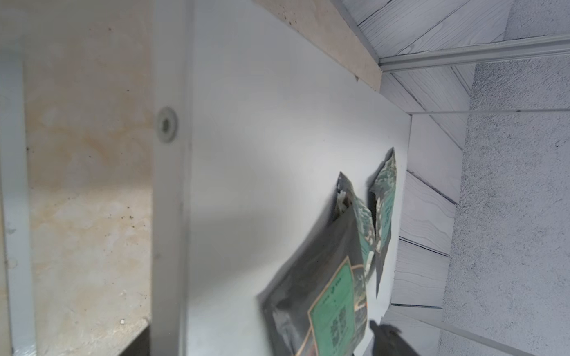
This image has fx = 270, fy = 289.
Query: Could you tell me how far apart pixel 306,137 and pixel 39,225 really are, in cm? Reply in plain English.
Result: Pixel 39,225 lies at a distance from pixel 306,137 of about 17.7 centimetres.
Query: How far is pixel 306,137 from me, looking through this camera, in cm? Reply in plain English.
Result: The photo places pixel 306,137 at a depth of 10.8 centimetres.
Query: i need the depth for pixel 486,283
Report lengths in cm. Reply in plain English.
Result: Relative to the camera, pixel 486,283 sits at a depth of 70.0 centimetres.
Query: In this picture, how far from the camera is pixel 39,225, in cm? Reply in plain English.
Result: The distance from the camera to pixel 39,225 is 16.0 centimetres.
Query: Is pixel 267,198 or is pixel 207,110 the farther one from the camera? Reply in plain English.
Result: Between pixel 267,198 and pixel 207,110, the object deeper in the scene is pixel 267,198.
